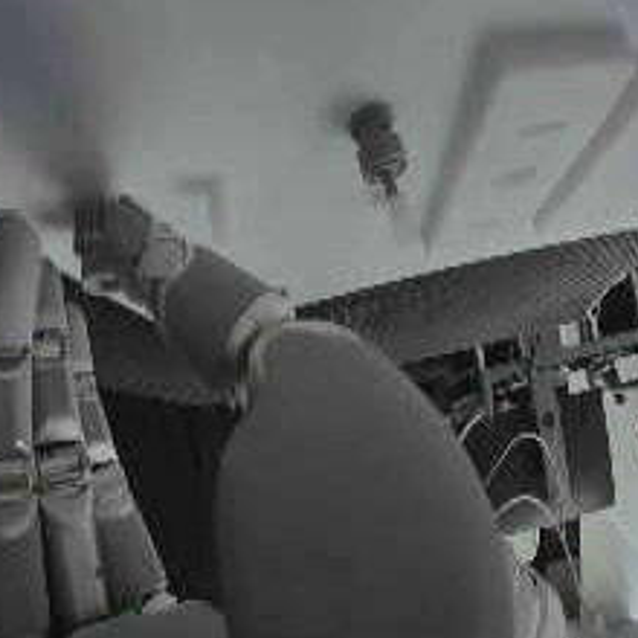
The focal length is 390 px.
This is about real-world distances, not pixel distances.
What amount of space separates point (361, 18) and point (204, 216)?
3.24 inches

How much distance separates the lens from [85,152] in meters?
0.092

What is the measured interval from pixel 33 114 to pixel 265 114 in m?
0.061

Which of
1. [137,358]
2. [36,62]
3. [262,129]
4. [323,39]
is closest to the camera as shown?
[36,62]

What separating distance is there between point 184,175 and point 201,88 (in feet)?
0.108

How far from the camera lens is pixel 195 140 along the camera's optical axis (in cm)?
10.5

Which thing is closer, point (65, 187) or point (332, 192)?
point (65, 187)

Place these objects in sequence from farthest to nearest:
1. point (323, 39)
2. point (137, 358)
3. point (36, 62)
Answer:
point (137, 358)
point (323, 39)
point (36, 62)

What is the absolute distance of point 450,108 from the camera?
0.120 m

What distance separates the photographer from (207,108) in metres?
0.096

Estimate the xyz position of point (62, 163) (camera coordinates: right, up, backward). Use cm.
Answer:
(-7.0, 3.9, -9.2)

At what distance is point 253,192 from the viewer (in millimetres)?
137

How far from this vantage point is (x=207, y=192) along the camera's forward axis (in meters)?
0.129

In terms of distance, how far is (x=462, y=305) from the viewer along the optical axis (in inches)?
15.14

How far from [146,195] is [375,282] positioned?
169mm

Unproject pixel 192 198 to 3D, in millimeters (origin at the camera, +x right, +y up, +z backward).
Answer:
(-42, 34, -129)

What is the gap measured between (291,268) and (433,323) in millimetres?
262

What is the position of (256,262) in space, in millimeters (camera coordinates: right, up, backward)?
(-30, 22, -190)

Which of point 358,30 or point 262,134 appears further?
point 262,134

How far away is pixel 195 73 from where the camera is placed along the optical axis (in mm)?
85

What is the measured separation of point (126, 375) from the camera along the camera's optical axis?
364 millimetres

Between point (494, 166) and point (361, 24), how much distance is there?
0.288ft

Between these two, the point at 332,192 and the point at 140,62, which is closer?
the point at 140,62
